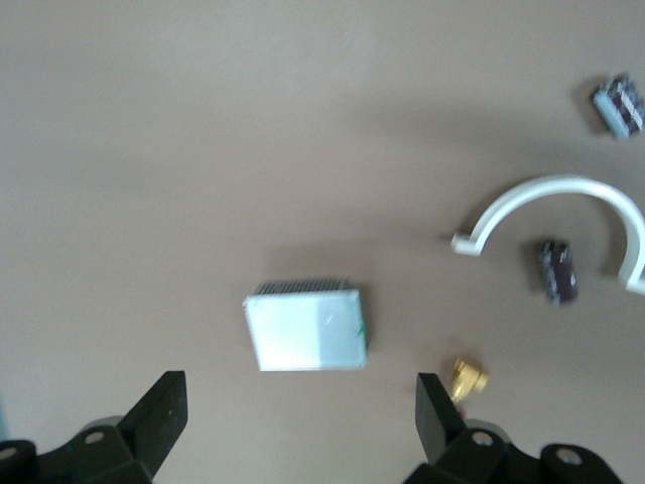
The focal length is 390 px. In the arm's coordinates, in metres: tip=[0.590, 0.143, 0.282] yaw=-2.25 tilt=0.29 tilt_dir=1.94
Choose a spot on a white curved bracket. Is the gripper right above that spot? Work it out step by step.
White curved bracket: at (529, 191)
Going straight down, the gripper lands at: (354, 216)
Error right in the picture ≈ 0.169 m
Error up in the picture ≈ 0.035 m
Picture right, in the arm's axes = (cos(yaw), sin(yaw)) = (cos(-2.25), sin(-2.25)) = (-0.628, -0.778)
Picture up, in the arm's axes = (-sin(yaw), cos(yaw)) = (0.778, -0.628)
Move = error right * picture right + error up * picture up = 0.169 * (-0.628, -0.778) + 0.035 * (0.778, -0.628) = (-0.079, -0.153) m
Goal = tip + move = (0.590, 0.143) + (-0.079, -0.153) = (0.511, -0.010) m
Distance to move = sqrt((-0.079)^2 + (-0.153)^2) = 0.172 m
Lined up (within 0.02 m)? 0.172 >= 0.02, so no
